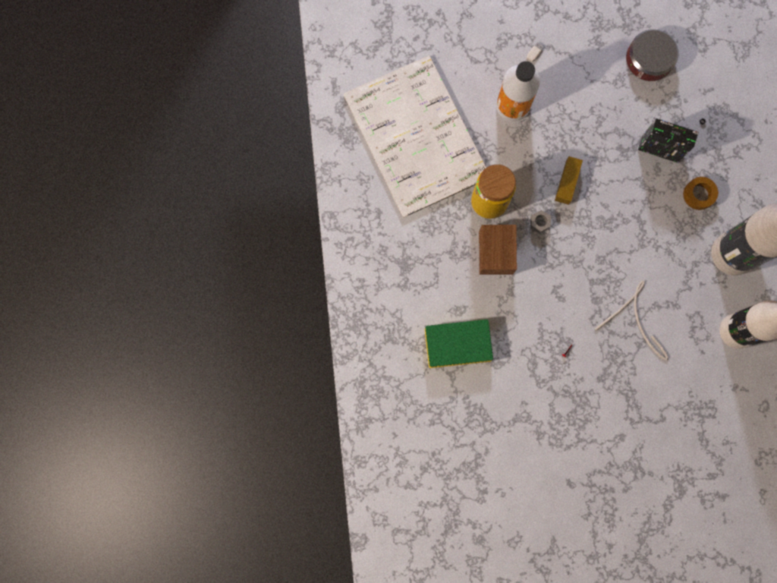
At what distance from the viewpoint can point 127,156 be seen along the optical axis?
2303 mm

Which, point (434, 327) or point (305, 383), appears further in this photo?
point (305, 383)

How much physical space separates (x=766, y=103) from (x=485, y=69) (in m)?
0.497

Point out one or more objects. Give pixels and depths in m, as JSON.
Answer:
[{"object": "nut", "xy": [540, 228], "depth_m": 1.540}, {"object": "box", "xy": [668, 140], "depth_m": 1.503}]

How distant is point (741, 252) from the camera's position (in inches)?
56.49

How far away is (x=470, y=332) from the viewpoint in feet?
4.915

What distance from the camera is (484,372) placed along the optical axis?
1.516 meters

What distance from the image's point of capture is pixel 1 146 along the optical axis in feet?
7.572

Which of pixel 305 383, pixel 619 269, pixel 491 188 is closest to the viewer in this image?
pixel 491 188

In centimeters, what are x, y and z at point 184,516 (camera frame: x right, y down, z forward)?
(-48.2, 53.2, 215.2)

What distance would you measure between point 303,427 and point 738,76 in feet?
4.034

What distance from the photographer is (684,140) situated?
1.492 meters

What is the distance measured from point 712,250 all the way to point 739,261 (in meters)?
0.087

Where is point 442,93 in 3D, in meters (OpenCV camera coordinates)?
(0.095, -0.345, 1.589)

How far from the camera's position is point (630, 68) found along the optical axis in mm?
1595

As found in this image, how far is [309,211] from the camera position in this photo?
2278mm

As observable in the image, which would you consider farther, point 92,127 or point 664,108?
point 92,127

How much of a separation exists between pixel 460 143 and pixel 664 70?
0.373 meters
